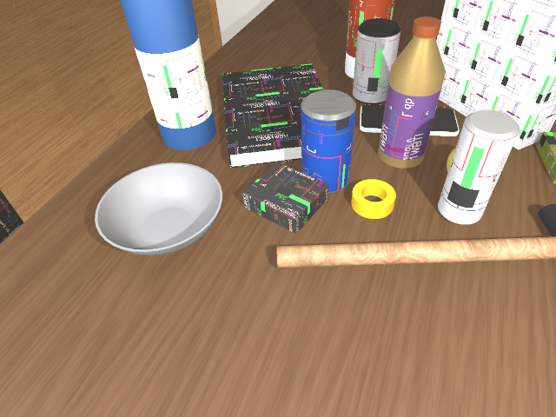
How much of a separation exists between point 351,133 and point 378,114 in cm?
19.5

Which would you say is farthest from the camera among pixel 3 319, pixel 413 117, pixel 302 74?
pixel 302 74

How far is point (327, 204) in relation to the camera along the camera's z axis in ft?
1.776

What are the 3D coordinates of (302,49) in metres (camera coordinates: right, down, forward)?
(0.052, -0.336, 0.869)

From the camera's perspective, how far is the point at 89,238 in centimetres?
52.1

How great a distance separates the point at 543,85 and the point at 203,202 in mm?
466

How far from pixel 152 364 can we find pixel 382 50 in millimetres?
542

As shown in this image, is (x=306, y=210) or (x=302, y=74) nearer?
(x=306, y=210)

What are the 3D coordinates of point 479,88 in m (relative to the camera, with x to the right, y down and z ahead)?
(0.306, -0.182, 0.621)

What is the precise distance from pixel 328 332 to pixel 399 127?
0.940 feet

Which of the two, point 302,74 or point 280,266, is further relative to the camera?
point 302,74

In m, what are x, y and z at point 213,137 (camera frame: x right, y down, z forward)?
(-0.104, -0.114, 0.660)

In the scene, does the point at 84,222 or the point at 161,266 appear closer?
the point at 161,266

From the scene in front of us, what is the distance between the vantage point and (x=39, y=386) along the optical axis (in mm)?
390

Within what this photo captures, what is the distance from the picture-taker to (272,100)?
0.686 metres

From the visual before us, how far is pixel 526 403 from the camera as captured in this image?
35.7 centimetres

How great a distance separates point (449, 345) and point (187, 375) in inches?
10.01

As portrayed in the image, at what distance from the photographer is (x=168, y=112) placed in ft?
1.954

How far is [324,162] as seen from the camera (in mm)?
515

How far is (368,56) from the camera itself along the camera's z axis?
2.123 feet

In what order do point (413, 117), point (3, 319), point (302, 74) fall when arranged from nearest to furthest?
1. point (3, 319)
2. point (413, 117)
3. point (302, 74)

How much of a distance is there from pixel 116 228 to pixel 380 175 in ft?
1.167

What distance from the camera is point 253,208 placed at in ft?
1.748
